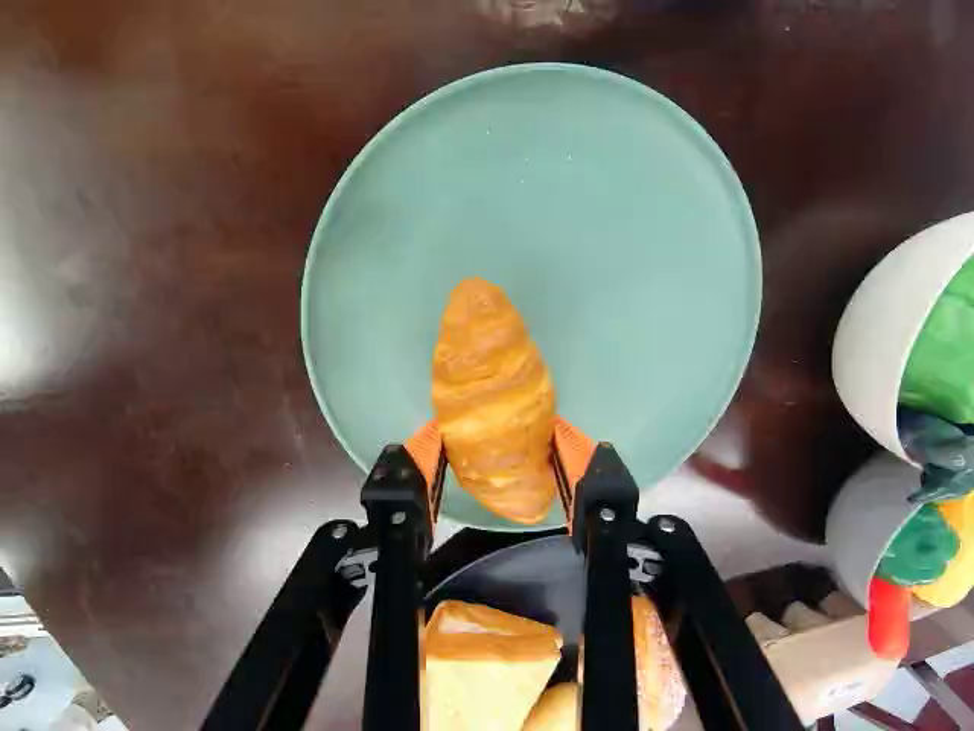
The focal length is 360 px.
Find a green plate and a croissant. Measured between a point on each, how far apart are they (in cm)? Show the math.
Green plate: pixel (639, 229), depth: about 19.7 cm
Croissant: pixel (484, 373), depth: about 16.6 cm
Offset in the image plane: about 11.5 cm
Depth offset = 19.7 - 16.6 = 3.1 cm
Total distance = sqrt(offset in the image plane^2 + depth offset^2) = sqrt(11.5^2 + 3.1^2) = 11.9 cm
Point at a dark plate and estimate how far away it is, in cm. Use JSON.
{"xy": [525, 579], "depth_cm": 28.3}
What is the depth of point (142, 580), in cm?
23.1
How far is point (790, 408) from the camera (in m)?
0.266
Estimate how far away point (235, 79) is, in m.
0.153
